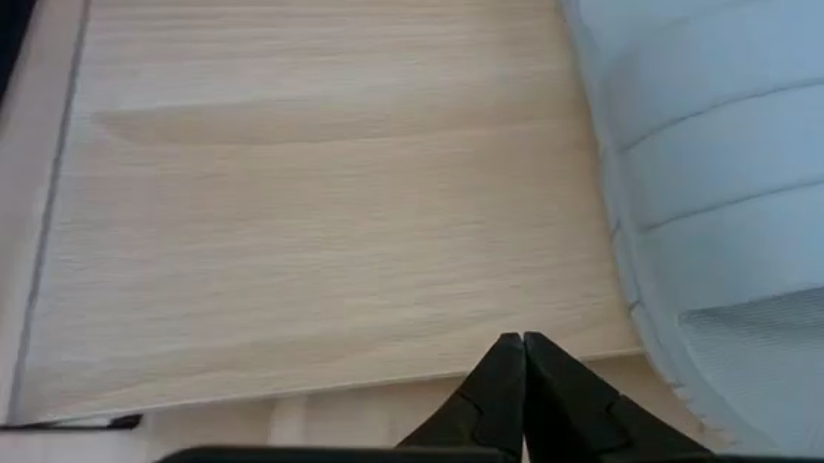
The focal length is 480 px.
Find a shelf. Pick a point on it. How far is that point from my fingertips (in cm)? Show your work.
Where the fingertips would meet: at (522, 353), depth ≈ 11.0 cm
Shelf: at (327, 191), depth ≈ 18.3 cm
Ahead = object depth - fingertip depth = 18.3 - 11.0 = 7.3 cm
Right of the fingertips ≈ -6.8 cm
Down from the fingertips ≈ -4.9 cm
Total distance = √(ahead² + right² + down²) = √(7.3² + (-6.8)² + (-4.9)²) = 11.1 cm
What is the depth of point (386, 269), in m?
0.173
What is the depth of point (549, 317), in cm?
16.9
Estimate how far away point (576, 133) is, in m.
0.194
